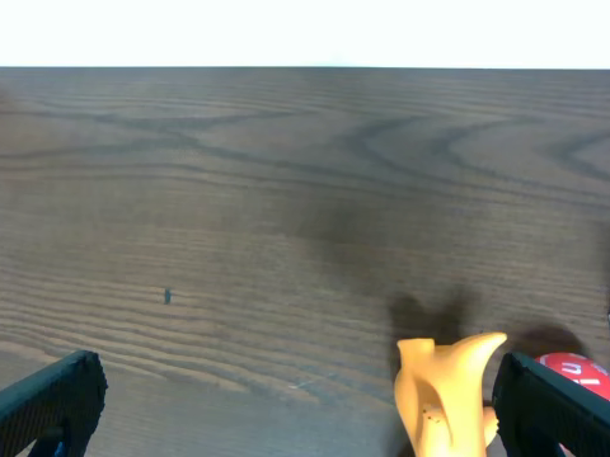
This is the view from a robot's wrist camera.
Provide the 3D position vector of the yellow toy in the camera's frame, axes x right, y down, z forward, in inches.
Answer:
(4.0, 4.9, 10.3)
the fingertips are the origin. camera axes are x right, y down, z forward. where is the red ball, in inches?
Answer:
(7.4, 2.2, 7.0)
